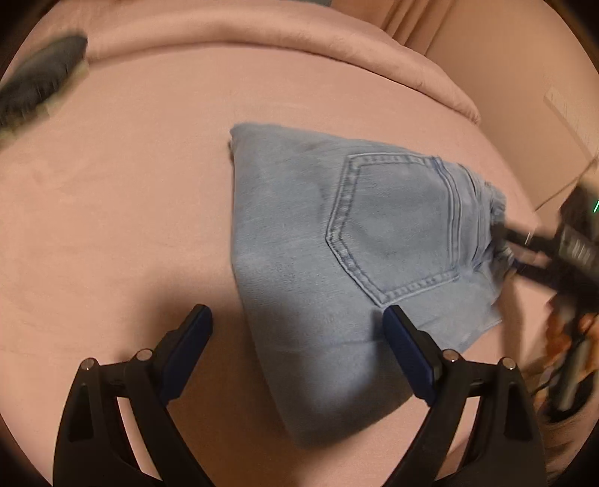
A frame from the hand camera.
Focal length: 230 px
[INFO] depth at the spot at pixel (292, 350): 0.109m
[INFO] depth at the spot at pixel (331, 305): 0.116m
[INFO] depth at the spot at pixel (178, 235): 0.120m
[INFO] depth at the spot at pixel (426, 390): 0.064m
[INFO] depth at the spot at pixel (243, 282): 0.122m
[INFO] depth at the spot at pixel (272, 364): 0.108m
